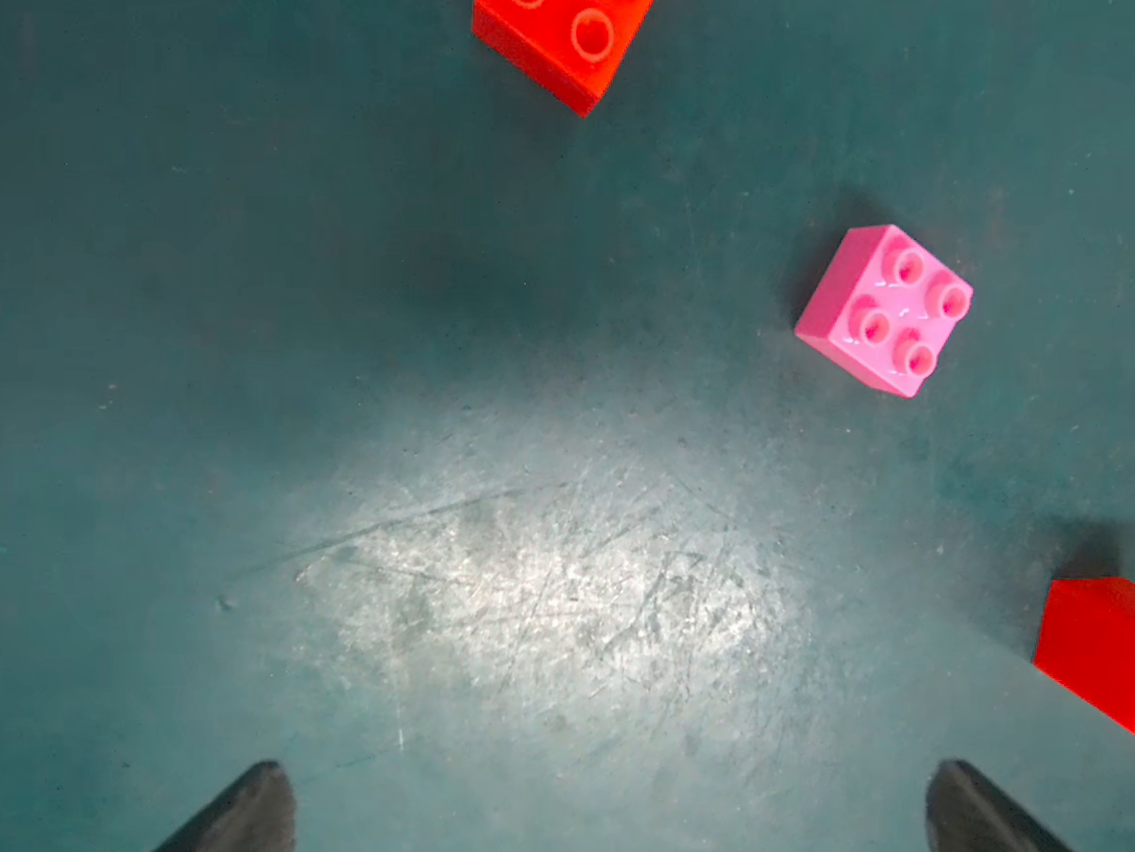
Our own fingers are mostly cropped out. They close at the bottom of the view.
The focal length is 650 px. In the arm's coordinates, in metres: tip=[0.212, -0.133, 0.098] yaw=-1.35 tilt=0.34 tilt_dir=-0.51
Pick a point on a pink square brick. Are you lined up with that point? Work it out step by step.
Pink square brick: pixel (888, 306)
Where the gripper would land: (536, 576)
Offset right in the picture ≈ 0.090 m
Offset up in the picture ≈ 0.068 m
Picture right, in the arm's axes = (cos(yaw), sin(yaw)) = (cos(-1.35), sin(-1.35)) = (0.219, -0.976)
Picture up, in the arm's axes = (-sin(yaw), cos(yaw)) = (0.976, 0.219)
Move = offset right × picture right + offset up × picture up = 0.090 × (0.219, -0.976) + 0.068 × (0.976, 0.219) = (0.086, -0.073) m
Target = tip + move = (0.212, -0.133) + (0.086, -0.073) = (0.298, -0.206) m
Length of the move = √(0.086² + (-0.073)²) = 0.113 m
Lined up (within 0.02 m)? 0.113 ≥ 0.02, so no
